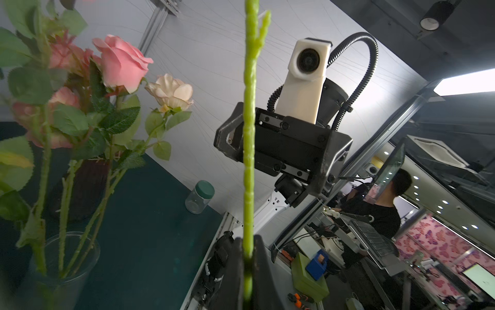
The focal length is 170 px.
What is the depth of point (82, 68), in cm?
19.5
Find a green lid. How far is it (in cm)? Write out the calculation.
Location: (205, 188)
Endpoints: (197, 182), (212, 197)
Size in pixels = sqrt((212 - 197)^2 + (197 - 182)^2) = 21 px
True size ≈ 8.0 cm
Distance from the camera = focal length * true size / size in pixels = 170 * 8.0 / 21 = 64.8 cm
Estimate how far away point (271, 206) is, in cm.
53.9
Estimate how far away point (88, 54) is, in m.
0.191
